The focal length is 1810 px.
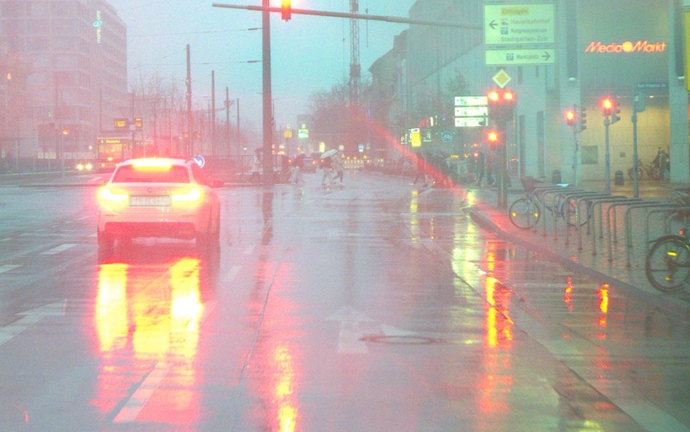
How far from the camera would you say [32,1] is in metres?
50.8

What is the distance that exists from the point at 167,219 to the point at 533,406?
950 inches

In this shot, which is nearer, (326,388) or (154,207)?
(154,207)

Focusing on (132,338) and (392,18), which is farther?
(392,18)

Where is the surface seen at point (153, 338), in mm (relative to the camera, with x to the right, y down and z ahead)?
(-3067, 1941, 29066)

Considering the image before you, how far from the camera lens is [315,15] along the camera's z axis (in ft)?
168

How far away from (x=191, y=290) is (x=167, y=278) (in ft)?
1.43

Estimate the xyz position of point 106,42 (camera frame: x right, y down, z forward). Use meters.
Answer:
(-6.76, -4.87, 51.26)

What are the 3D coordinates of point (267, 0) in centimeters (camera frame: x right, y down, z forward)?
(-218, -603, 5094)

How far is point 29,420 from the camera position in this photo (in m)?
51.0

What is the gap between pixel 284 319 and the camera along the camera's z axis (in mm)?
29174

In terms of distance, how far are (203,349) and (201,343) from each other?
0.30 feet

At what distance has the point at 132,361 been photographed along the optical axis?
2919 cm

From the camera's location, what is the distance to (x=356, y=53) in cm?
5130

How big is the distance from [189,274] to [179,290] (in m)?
0.30

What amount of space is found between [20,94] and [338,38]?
9055 mm

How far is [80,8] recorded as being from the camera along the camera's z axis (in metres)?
51.0

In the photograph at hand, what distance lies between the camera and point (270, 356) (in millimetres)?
29117

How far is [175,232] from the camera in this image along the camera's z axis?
2903cm

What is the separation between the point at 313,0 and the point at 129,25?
17.3 ft
